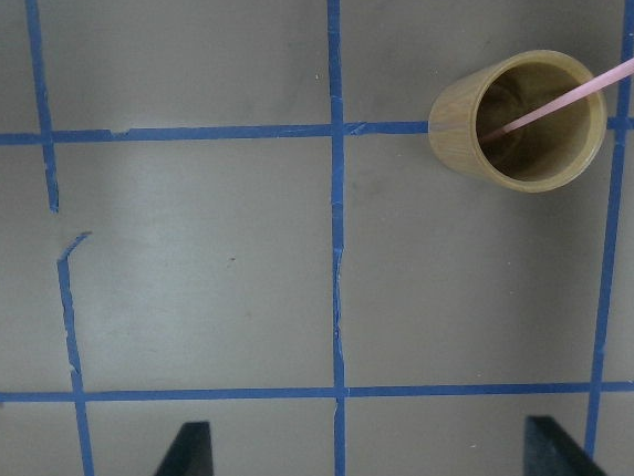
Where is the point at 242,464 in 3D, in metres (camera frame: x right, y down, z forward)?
(-0.072, 0.220, 0.498)

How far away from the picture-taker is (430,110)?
0.428 meters

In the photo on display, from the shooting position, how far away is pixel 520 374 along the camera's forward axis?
47.2 cm

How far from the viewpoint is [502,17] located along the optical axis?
1.352ft

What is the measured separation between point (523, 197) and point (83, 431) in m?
0.462

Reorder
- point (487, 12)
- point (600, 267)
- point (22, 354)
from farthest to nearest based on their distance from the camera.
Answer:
point (22, 354) → point (600, 267) → point (487, 12)

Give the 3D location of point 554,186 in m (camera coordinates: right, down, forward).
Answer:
(0.147, -0.032, 0.316)

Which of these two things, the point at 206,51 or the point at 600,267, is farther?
the point at 600,267

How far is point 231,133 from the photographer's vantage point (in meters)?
0.435

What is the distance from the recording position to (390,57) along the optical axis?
0.420m

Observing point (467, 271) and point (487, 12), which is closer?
point (487, 12)

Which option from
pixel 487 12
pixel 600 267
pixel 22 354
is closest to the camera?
pixel 487 12

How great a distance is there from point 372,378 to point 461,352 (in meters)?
0.086

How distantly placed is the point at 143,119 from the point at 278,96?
115 millimetres

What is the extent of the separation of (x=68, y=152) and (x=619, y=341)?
516 mm

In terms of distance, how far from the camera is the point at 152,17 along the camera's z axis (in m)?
0.419

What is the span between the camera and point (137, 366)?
48.0 cm

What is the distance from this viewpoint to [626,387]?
1.549 feet

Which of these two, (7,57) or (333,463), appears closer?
(7,57)

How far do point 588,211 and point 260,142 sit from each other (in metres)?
0.288

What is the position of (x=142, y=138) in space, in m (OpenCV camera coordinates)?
(-0.147, -0.084, 0.439)

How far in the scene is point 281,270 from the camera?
458 mm

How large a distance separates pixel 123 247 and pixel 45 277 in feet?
0.253
